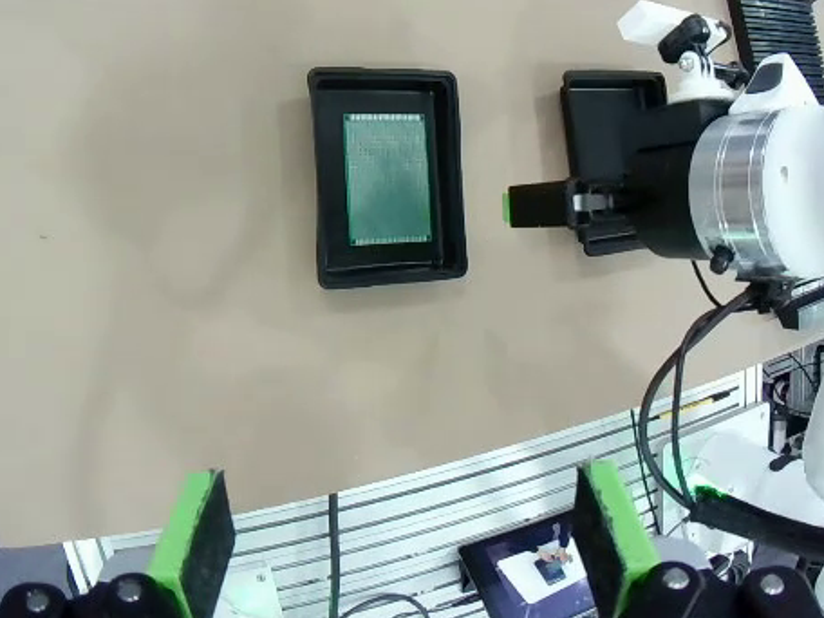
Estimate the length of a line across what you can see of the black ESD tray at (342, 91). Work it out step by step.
Real size ≈ 19.1 cm
Opposite edges: (383, 68), (392, 283)
Apparent size = √((392 - 383)² + (283 - 68)²) = 215 px
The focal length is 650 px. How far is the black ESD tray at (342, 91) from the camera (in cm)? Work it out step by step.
Distance from the camera = focal length × real size / apparent size = 650 × 19.1 / 215 = 57.7 cm
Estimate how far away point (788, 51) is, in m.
0.74
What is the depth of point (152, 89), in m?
0.51
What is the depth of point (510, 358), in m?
0.65
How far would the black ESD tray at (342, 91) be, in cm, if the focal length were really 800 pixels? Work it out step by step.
Distance from the camera = focal length × real size / apparent size = 800 × 19.1 / 215 = 71.1 cm
